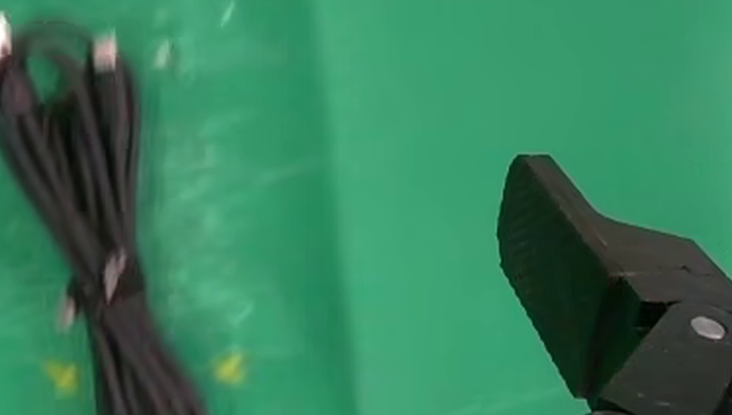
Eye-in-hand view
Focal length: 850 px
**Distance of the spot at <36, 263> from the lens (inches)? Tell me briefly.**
The estimated depth of the spot at <36, 263> from the camera is 12 inches.

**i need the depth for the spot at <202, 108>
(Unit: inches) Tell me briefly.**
In camera coordinates, the spot at <202, 108> has a depth of 12 inches.

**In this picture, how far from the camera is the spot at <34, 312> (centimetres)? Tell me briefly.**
From where the picture was taken, the spot at <34, 312> is about 32 centimetres away.

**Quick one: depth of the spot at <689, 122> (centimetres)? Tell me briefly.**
The distance from the camera to the spot at <689, 122> is 33 centimetres.

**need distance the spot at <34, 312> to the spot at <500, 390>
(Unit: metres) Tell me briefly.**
The distance of the spot at <34, 312> from the spot at <500, 390> is about 0.18 metres.

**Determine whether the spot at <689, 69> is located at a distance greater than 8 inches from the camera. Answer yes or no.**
Yes

